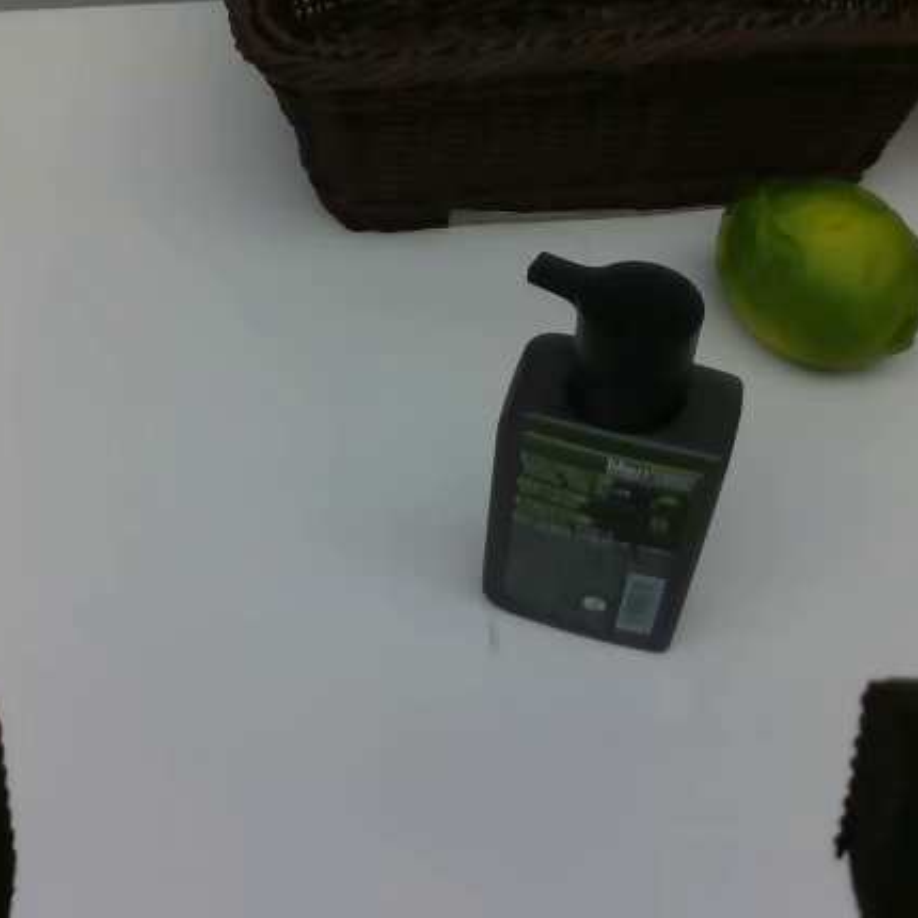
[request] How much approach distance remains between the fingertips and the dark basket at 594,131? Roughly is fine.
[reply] About 16 in.
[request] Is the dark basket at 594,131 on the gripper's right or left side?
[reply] Easy: right.
